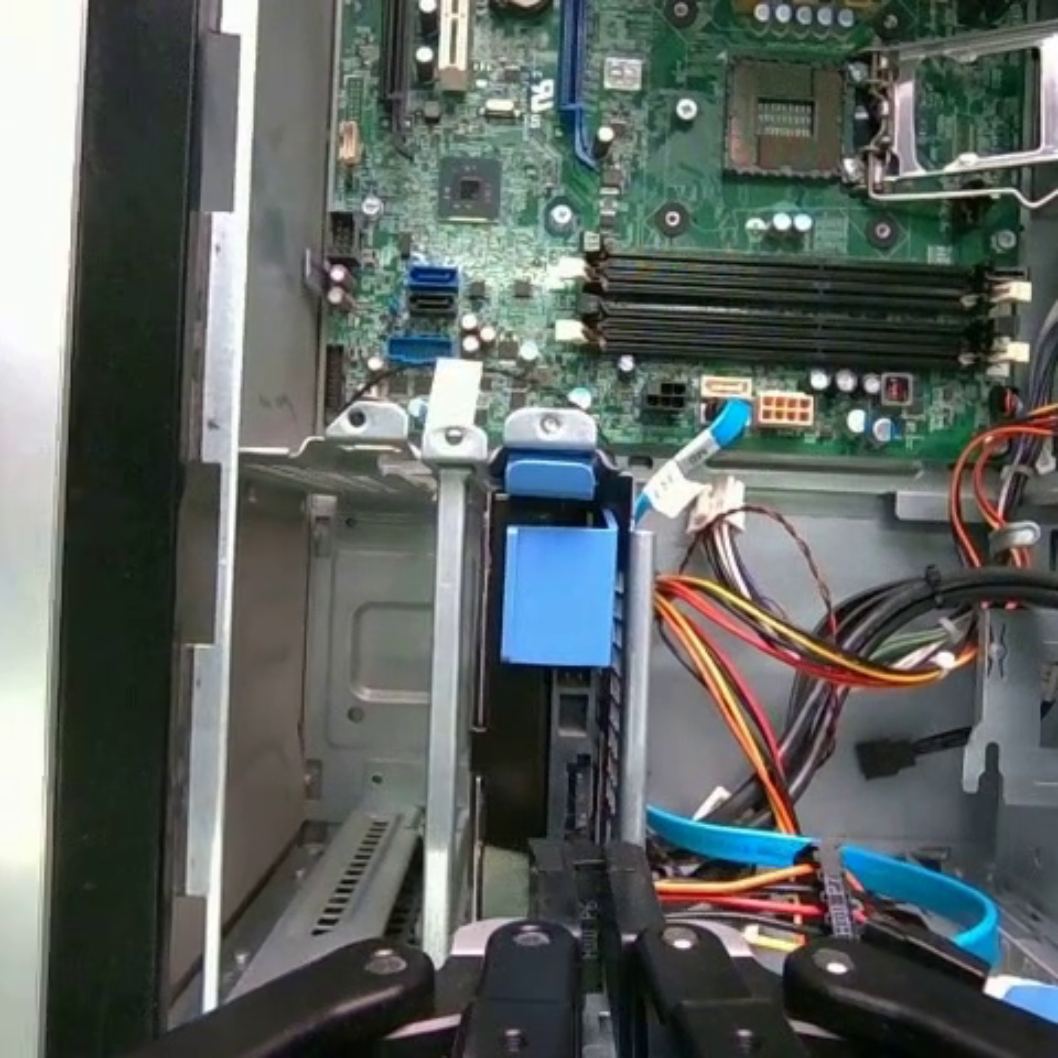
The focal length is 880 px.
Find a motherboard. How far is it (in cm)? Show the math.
Pixel: (598, 199)
Edges: (330, 224), (1019, 230)
Span in pixels = √((1019 − 330)² + (230 − 224)²) = 689 px
Actual span ≈ 24.2 cm
Depth = focal length × actual span ÷ span in pixels = 880 × 24.2 ÷ 689 = 30.9 cm
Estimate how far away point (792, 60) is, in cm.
30.5
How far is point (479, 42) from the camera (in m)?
0.305
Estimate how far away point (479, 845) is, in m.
0.169
